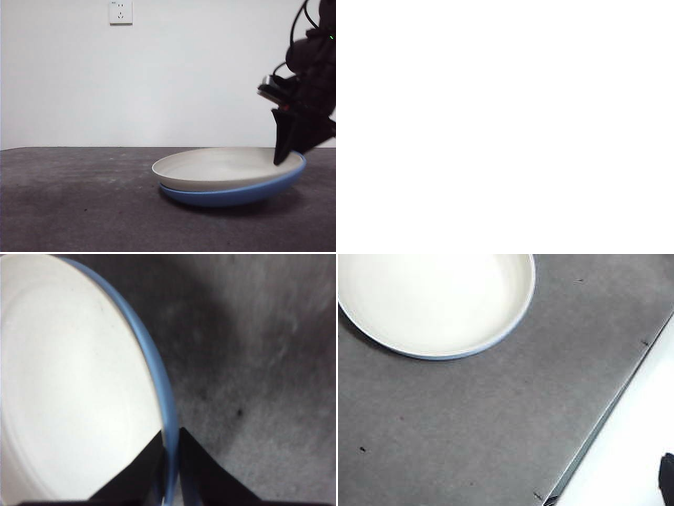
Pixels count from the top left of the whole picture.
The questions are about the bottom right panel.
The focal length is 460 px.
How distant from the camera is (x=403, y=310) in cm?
46.7

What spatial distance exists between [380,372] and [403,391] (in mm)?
29

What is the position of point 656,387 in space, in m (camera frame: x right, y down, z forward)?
(0.158, 0.008, 0.488)

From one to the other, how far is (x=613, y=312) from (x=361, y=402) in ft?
0.977

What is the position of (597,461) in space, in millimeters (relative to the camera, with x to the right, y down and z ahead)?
(85, 76, 436)

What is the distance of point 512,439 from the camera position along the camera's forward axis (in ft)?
1.414

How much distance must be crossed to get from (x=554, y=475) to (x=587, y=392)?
0.320ft

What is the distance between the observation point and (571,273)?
1.803ft

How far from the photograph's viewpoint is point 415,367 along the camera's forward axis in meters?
0.446

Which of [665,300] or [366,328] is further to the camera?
[665,300]

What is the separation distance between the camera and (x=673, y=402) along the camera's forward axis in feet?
1.584

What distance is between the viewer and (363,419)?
411 millimetres

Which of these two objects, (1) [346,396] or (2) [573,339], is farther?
(2) [573,339]

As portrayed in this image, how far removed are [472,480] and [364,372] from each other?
0.144 m

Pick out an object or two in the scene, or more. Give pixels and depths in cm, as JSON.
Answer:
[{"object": "white plate", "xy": [429, 273], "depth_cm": 49.8}]

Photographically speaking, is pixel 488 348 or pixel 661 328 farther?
pixel 661 328

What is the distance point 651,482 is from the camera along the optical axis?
1.427 feet

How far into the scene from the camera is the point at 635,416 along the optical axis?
0.467 m
